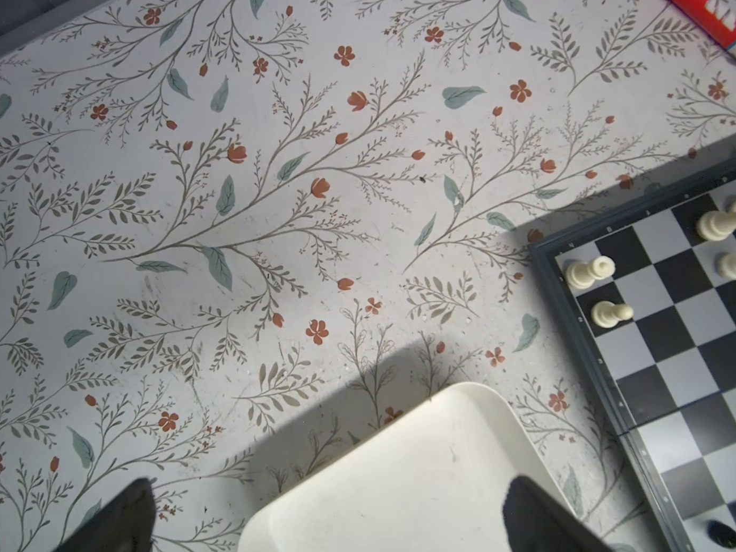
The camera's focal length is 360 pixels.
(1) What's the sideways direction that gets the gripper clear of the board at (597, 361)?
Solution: Left.
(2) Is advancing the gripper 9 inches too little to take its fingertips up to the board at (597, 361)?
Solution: Nope.
